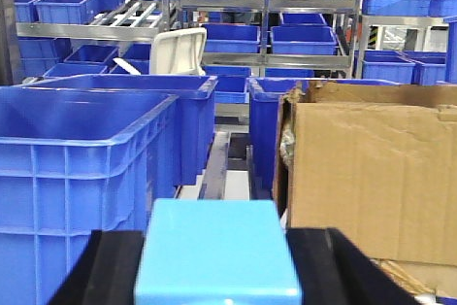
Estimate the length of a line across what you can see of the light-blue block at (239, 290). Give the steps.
Actual size: about 3.0 cm
Endpoints: (135, 290), (300, 290)
Apparent size = 300 - 135 = 165 px
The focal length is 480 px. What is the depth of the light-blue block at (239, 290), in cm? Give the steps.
Distance from the camera = focal length * actual size / apparent size = 480 * 3.0 / 165 = 8.7 cm
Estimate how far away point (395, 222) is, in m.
0.489
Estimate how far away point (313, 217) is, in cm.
49.9
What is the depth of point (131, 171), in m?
0.461
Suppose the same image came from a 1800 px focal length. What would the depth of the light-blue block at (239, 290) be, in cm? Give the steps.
Distance from the camera = focal length * actual size / apparent size = 1800 * 3.0 / 165 = 32.7 cm
